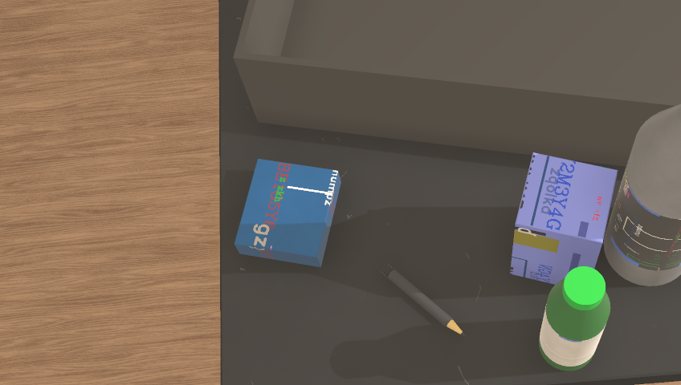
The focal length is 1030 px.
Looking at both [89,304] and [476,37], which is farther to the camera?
[89,304]

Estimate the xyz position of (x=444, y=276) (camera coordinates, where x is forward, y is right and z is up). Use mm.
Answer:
(927, 94, -76)

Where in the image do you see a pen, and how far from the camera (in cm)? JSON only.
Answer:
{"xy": [420, 298], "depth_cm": 91.1}

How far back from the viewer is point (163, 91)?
1946 millimetres

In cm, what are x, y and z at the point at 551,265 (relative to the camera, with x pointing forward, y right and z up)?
(87.4, 18.0, -6.3)

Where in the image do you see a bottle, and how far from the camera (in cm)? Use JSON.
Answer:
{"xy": [574, 319], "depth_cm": 77.2}

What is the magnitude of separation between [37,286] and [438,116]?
1097 mm

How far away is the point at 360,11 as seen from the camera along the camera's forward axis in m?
1.05

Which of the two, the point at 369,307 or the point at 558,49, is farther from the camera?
the point at 558,49

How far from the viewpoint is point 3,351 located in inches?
69.36

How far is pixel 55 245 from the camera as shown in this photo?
72.25 inches

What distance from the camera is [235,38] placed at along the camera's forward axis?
41.76 inches

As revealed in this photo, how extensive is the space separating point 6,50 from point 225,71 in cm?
113.2

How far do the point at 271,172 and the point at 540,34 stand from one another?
0.30 metres

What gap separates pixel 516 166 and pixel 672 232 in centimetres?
20.4

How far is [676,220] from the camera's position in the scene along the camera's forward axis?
30.30 inches

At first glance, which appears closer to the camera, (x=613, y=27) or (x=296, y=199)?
(x=296, y=199)

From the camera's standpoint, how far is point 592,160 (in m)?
0.95

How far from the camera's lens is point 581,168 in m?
0.83
